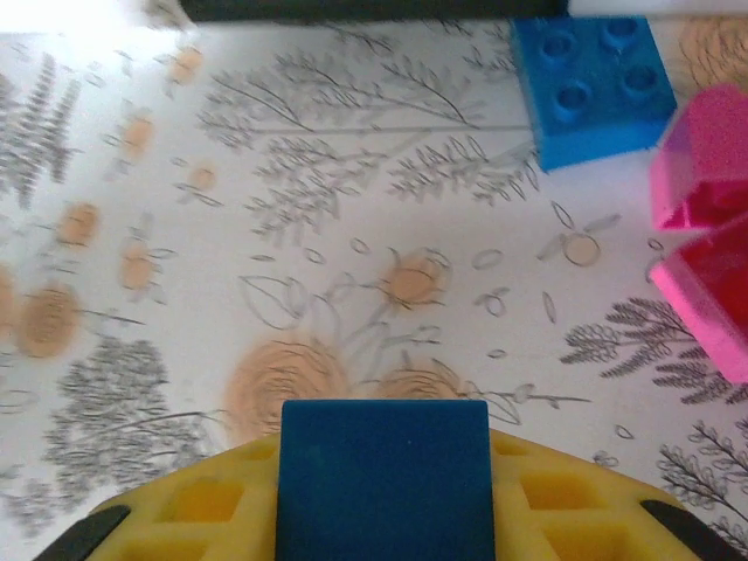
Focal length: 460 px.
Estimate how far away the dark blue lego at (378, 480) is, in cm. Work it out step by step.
Physical size ≈ 3.1 cm
Edges: (279, 480), (491, 480)
Apparent size = 491 − 279 = 212 px
Depth = focal length × physical size / apparent size = 460 × 3.1 / 212 = 6.7 cm
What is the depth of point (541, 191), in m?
0.134
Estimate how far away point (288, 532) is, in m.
0.066
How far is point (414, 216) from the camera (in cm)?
14.3
